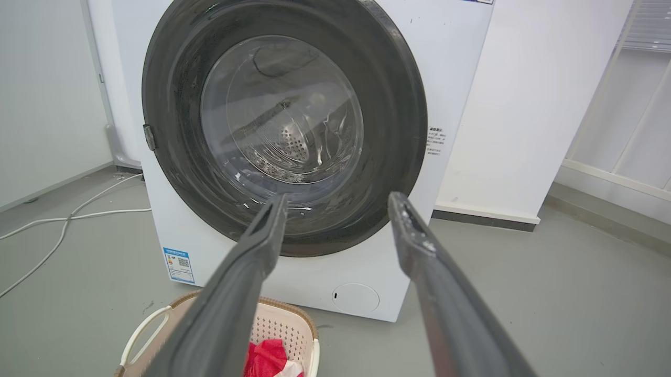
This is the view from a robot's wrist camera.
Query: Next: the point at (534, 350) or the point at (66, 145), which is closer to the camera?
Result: the point at (534, 350)
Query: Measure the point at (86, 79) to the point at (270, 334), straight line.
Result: 128.2 centimetres
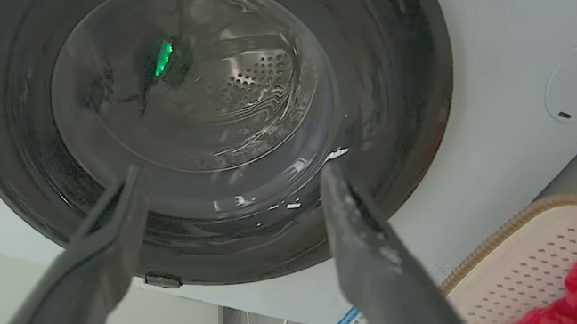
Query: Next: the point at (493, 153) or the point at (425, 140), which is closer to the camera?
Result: the point at (425, 140)
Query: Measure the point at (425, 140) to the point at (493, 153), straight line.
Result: 14.6 centimetres
